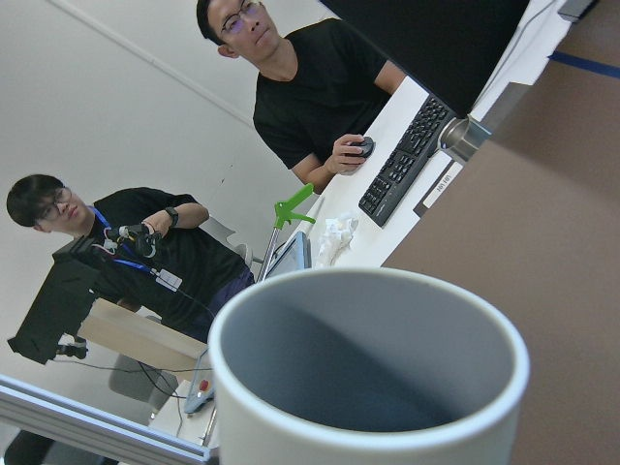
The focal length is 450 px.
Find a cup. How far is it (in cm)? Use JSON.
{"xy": [345, 365], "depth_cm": 16.0}
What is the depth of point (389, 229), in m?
0.862
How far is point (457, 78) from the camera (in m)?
0.537
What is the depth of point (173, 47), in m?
2.217
